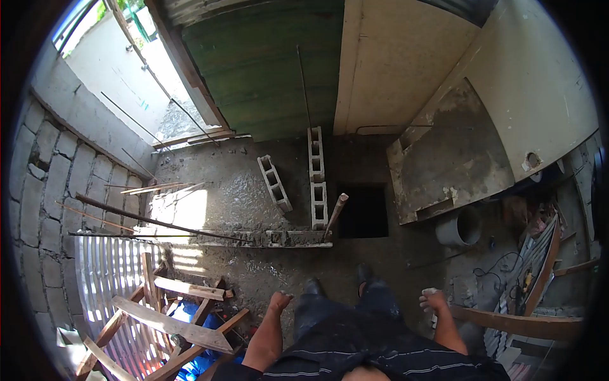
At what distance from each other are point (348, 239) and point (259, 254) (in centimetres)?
63.6

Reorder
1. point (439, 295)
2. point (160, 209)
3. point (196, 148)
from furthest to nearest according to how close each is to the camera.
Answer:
point (196, 148) > point (160, 209) > point (439, 295)

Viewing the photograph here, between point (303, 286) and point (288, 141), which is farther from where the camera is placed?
point (288, 141)

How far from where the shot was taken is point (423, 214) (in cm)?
117.4

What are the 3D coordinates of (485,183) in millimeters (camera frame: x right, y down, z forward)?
(866, -62, 657)

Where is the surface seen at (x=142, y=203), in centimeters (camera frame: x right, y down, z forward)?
(-161.0, 6.8, 138.1)

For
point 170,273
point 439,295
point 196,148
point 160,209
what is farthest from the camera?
point 196,148

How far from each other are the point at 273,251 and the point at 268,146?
0.86 meters

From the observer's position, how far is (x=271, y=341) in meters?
0.40

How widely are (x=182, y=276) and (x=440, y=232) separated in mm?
2083

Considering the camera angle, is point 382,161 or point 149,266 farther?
point 382,161

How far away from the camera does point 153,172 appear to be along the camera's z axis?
150.0cm

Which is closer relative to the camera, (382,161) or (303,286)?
(303,286)

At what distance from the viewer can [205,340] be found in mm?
668

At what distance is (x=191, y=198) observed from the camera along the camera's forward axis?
1.45 meters

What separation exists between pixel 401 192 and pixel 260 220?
3.499 ft

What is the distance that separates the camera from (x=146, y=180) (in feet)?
4.68

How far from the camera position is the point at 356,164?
5.003 feet

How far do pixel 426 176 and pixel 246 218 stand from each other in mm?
1295

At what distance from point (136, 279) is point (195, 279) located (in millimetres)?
550

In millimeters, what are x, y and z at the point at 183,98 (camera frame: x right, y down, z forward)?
(-2000, -1555, 2349)

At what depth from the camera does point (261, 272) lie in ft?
4.20

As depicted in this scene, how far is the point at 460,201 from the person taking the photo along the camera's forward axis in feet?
2.74
